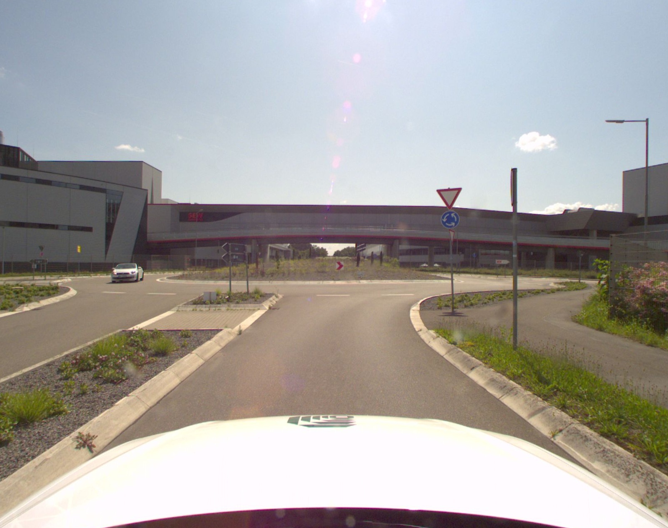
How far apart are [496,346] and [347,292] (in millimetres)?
13225

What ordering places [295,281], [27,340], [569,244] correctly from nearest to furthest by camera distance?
[27,340]
[295,281]
[569,244]

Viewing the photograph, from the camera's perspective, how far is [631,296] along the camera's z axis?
31.4 ft

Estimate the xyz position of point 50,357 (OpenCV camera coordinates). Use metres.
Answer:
(-4.22, 1.36, 5.84)

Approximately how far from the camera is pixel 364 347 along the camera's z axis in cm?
726

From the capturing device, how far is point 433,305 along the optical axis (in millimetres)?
13596

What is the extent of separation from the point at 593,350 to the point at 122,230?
6941 centimetres

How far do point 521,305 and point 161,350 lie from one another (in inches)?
449

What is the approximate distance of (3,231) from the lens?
5127 cm

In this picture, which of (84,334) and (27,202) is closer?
(84,334)

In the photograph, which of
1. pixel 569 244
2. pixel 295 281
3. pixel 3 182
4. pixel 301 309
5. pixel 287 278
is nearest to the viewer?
pixel 301 309

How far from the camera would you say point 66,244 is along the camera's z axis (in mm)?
56992

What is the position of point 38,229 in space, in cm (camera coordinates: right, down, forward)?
(-4078, -468, 5406)

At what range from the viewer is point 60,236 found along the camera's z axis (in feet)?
185

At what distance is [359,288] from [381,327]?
40.4 ft

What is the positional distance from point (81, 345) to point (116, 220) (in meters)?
64.6

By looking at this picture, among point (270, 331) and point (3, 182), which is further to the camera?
point (3, 182)

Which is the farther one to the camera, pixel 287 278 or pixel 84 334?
pixel 287 278

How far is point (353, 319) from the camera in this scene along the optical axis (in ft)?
35.0

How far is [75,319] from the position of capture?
425 inches

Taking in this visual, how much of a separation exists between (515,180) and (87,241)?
217 ft

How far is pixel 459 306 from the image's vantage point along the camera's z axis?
13463 millimetres

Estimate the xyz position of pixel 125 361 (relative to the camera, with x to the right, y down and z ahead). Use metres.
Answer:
(-2.92, 1.33, 5.54)
